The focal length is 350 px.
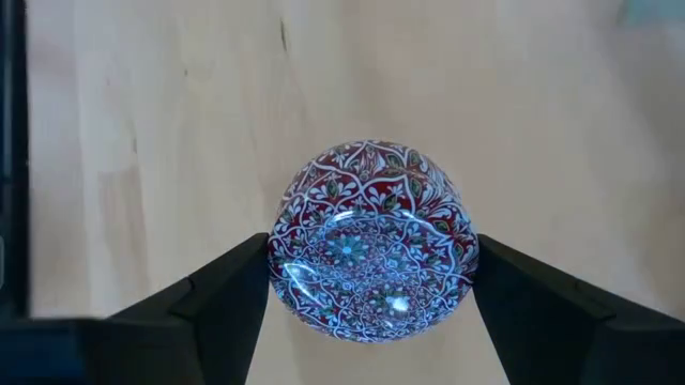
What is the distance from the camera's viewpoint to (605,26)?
0.887ft

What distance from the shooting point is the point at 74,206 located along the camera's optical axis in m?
0.272

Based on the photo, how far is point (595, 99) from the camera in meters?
0.257

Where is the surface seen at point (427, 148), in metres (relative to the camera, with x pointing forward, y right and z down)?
(0.258, 0.065, -0.032)

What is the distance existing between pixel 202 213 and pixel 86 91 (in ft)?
0.524

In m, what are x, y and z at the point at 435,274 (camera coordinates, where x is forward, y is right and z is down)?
(0.097, 0.026, 0.023)

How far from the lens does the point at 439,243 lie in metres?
0.095

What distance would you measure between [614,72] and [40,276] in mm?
463

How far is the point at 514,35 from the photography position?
0.275m

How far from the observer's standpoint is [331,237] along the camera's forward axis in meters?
0.095

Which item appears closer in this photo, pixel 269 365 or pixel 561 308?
pixel 561 308

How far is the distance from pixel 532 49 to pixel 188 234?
0.301 meters

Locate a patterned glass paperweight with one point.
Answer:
(371,243)

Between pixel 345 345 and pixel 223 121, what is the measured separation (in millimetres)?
193

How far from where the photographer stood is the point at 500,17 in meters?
0.280

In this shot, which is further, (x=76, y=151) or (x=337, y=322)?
(x=76, y=151)

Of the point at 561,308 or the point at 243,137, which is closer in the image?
the point at 561,308

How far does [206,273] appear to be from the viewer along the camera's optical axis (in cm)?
7.6
